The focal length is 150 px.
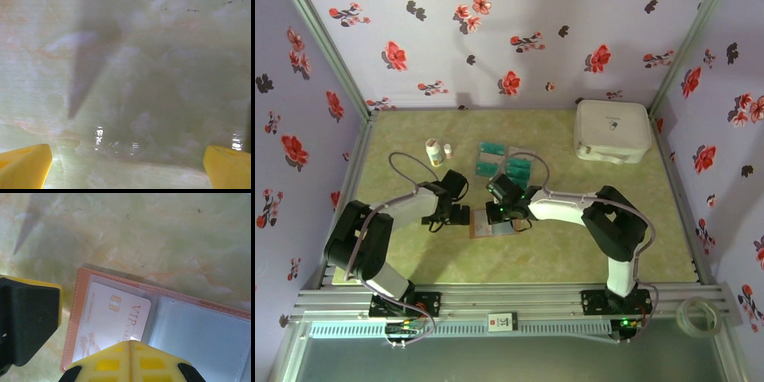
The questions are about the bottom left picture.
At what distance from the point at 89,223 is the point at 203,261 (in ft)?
0.335

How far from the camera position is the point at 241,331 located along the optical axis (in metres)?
0.090

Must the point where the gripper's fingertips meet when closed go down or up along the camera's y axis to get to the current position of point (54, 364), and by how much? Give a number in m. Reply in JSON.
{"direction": "down", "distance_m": 0.045}

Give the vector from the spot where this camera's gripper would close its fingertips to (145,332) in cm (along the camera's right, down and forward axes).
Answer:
(1.3, -0.3, 2.1)

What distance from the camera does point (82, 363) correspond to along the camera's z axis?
2.59 inches

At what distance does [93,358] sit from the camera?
0.229 feet

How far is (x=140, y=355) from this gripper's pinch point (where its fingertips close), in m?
0.022

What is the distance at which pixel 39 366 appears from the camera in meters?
0.171

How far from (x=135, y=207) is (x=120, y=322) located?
0.093m

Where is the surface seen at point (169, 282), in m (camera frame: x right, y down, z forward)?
(0.032, -0.004, 0.112)

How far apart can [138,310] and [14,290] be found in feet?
0.268

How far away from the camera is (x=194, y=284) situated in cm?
10.6

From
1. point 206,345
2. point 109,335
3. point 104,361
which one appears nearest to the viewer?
point 104,361

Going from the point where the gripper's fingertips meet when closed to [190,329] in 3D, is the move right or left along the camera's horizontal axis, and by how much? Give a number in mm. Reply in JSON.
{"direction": "right", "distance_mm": 41}

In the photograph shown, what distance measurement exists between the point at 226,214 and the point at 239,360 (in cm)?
9.0

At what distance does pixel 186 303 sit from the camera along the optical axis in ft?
0.340

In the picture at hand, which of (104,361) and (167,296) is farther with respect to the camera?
(167,296)

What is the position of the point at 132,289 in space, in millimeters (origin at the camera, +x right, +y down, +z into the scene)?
(5, 1, 123)

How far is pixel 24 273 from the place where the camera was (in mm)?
176

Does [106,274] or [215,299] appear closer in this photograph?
[215,299]

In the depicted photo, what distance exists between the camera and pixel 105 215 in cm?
13.2

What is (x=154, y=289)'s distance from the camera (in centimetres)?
11.6

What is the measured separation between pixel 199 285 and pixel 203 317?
2.2cm

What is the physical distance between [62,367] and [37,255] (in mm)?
123

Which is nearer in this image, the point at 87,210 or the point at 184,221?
the point at 184,221

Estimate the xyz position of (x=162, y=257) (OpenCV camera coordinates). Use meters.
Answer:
(0.027, -0.023, 0.114)

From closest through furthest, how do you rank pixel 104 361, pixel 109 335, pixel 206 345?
pixel 104 361 → pixel 206 345 → pixel 109 335
